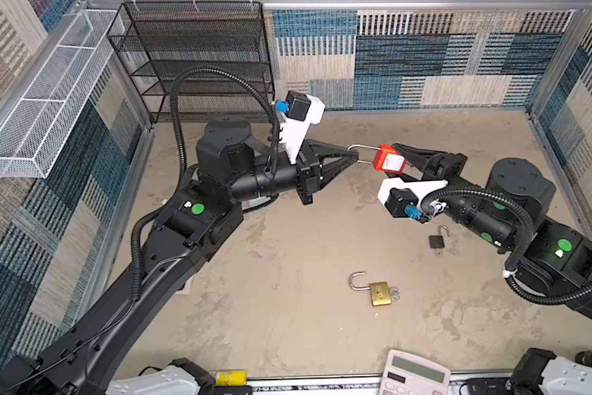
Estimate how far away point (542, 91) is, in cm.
122.1
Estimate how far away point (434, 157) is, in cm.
57.0
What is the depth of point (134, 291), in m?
0.43
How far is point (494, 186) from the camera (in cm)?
47.1
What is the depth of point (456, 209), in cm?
54.6
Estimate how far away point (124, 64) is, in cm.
111.6
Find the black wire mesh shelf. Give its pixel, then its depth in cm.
(160, 40), 106.2 cm
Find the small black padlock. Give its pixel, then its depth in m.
(434, 241), 0.967 m
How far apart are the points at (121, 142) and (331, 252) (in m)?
0.67
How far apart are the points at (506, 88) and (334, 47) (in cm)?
55.1
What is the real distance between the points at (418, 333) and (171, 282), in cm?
56.5
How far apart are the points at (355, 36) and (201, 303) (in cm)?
75.7
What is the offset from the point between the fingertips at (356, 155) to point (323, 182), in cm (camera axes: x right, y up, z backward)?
-4.9, -4.0, 2.2
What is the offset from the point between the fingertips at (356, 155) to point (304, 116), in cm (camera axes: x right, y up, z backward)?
-7.4, 5.3, 7.3
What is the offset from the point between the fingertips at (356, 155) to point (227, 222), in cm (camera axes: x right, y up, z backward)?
-16.7, -8.3, 11.1
